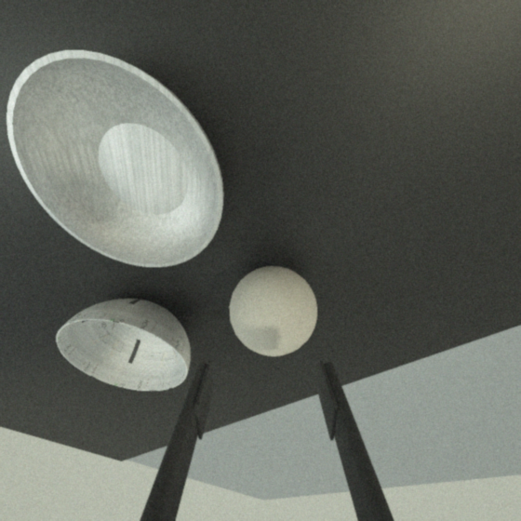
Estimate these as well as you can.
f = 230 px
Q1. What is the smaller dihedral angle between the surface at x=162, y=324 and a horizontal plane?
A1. 76 deg.

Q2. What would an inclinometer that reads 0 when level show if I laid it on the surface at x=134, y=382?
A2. 85 deg.

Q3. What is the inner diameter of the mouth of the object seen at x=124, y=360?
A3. 11.2 cm.

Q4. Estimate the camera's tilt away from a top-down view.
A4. 36 deg.

